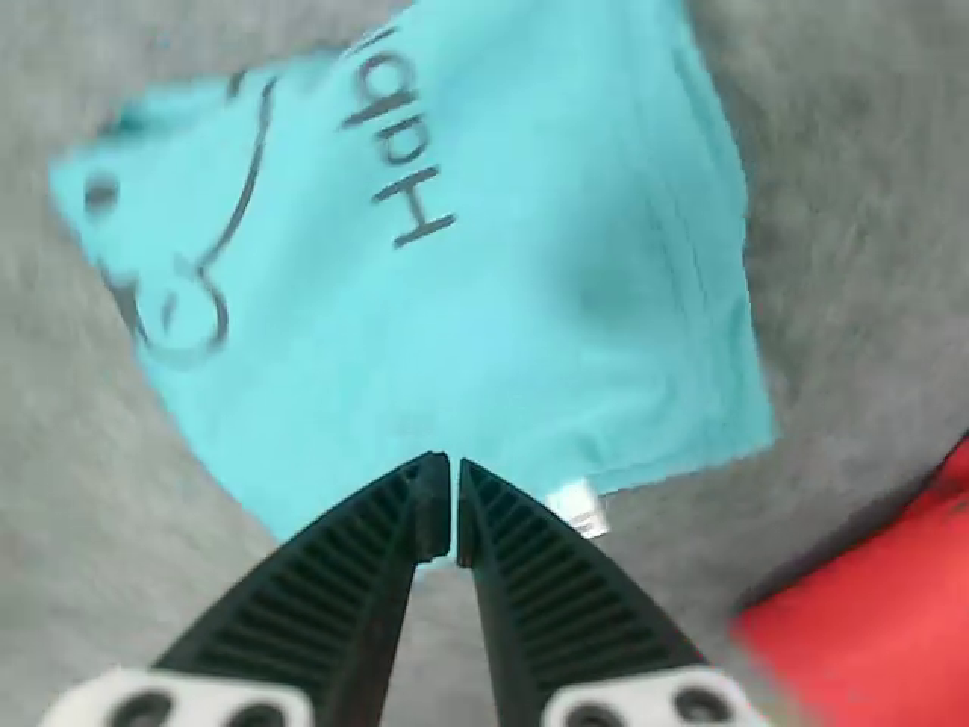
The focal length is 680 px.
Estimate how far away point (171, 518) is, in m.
0.232
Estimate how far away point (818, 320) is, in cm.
21.3
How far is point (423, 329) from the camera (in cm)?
20.0
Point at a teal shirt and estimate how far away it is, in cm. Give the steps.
Location: (454, 258)
Edge pixels: (153, 385), (746, 186)
Size in the image = √((746 − 153)² + (385 − 186)²) = 625 px
Physical size ≈ 18.4 cm
Distance from the camera = focal length × physical size ÷ size in the image = 680 × 18.4 ÷ 625 = 20.0 cm
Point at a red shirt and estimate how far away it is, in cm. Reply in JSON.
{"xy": [877, 620], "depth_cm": 22.3}
